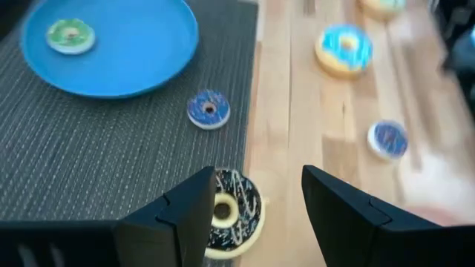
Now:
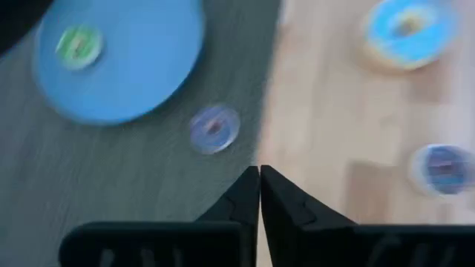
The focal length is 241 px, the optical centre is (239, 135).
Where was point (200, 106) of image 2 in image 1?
[195, 93]
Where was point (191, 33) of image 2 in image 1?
[187, 34]
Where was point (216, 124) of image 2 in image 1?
[212, 105]
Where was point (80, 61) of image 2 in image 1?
[73, 48]
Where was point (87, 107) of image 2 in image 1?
[79, 85]
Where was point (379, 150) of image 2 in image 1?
[342, 129]
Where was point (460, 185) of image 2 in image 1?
[401, 148]
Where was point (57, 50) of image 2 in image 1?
[49, 33]
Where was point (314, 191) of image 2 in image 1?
[300, 161]
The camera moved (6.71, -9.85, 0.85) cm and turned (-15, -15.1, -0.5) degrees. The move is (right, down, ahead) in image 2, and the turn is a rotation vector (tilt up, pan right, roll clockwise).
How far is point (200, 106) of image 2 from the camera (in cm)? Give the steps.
Match in image 1: (195, 93)
Lens distortion: small
With the camera's turn undone = (195, 93) rotated by (15, 15.1, 0.5) degrees = (259, 24)
Shift in y = 24 - 106 = -82 px
Pixels from centre = 24 - 135 = -111 px
Depth = (focal length × move down - pixels from centre × move ahead) / shift = (241 × (-9.85) - (-111) × 0.85) / (-82) = (-2373.85 - (-94.35)) / (-82) = -2279.5 / (-82) = 27.8 cm
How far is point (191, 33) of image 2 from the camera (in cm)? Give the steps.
Match in image 1: (187, 34)
Lens distortion: small
With the camera's turn undone = (187, 34) rotated by (15, 15.1, 0.5) degrees = (250, -48)
Shift in y = -48 - 33 = -81 px
Pixels from centre = -48 - 135 = -183 px
Depth = (focal length × move down - pixels from centre × move ahead) / shift = (241 × (-9.85) - (-183) × 0.85) / (-81) = (-2373.85 - (-155.55)) / (-81) = -2218.3 / (-81) = 27.4 cm
